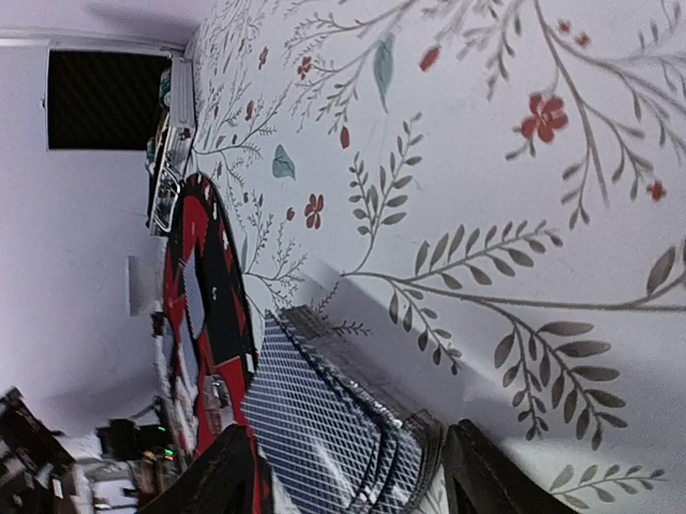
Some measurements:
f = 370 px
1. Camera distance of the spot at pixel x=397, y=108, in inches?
Its depth is about 4.5 inches.
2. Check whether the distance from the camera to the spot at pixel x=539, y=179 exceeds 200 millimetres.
no
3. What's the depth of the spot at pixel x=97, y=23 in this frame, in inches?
About 17.0 inches from the camera.
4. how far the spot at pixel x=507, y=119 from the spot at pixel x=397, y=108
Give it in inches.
They're about 1.7 inches apart.
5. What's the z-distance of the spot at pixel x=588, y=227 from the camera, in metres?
Somewhere near 0.066 metres.
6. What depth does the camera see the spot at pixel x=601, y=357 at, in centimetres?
It's 6.2 centimetres away.
